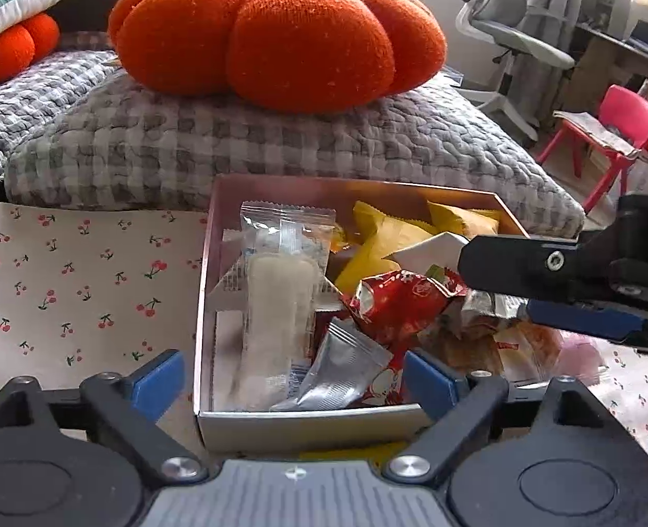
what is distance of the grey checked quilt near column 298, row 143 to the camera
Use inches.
~12.8 inches

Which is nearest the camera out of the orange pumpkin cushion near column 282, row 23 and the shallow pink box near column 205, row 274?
The shallow pink box

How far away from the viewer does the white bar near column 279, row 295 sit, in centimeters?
~19.8 centimeters

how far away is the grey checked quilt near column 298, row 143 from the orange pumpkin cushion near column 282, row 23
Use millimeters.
~106 millimeters

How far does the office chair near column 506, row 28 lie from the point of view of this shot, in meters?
~1.333 meters

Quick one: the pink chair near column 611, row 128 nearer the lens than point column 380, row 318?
No

